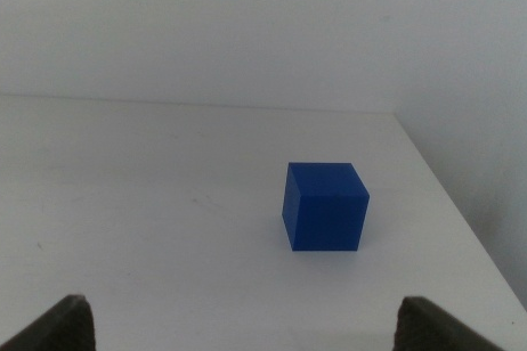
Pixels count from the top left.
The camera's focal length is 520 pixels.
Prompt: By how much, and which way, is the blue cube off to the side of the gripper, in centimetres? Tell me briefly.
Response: Roughly 6.8 cm to the right for the blue cube.

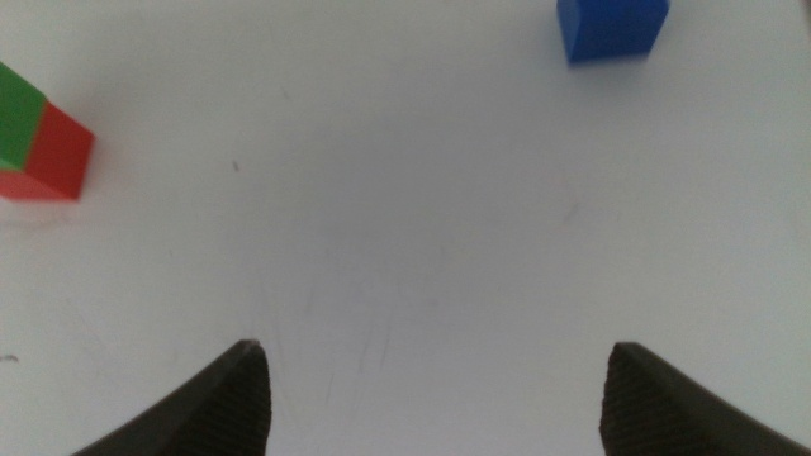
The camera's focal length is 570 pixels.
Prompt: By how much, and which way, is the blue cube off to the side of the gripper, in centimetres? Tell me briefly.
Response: Roughly 11.4 cm to the right for the blue cube.

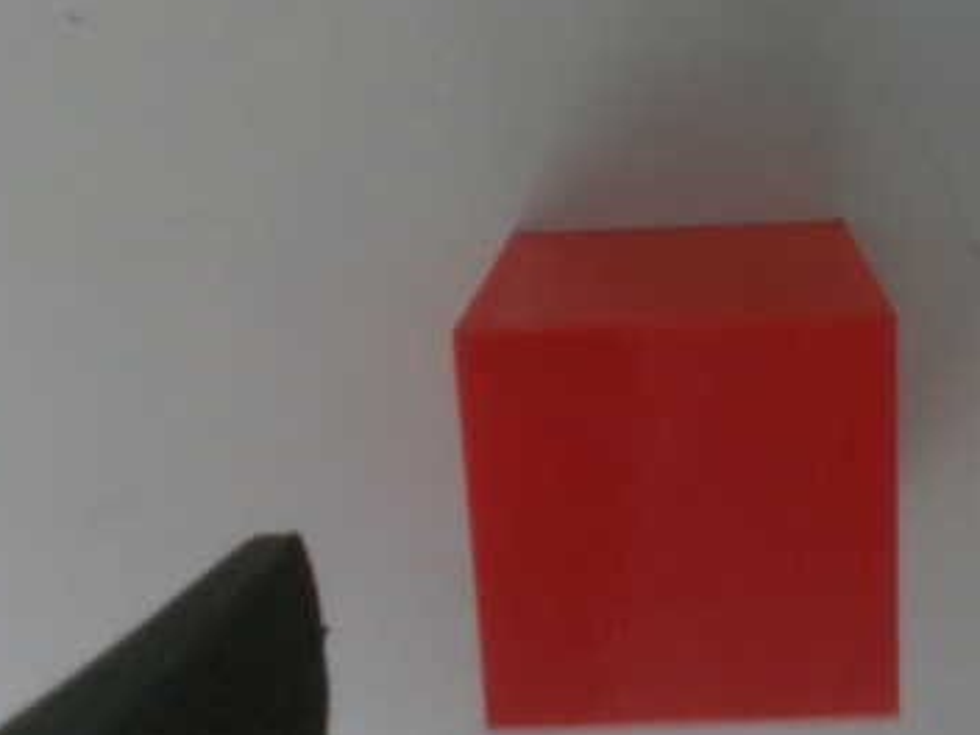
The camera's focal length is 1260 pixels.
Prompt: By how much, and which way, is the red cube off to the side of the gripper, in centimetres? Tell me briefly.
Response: Roughly 0.4 cm to the left for the red cube.

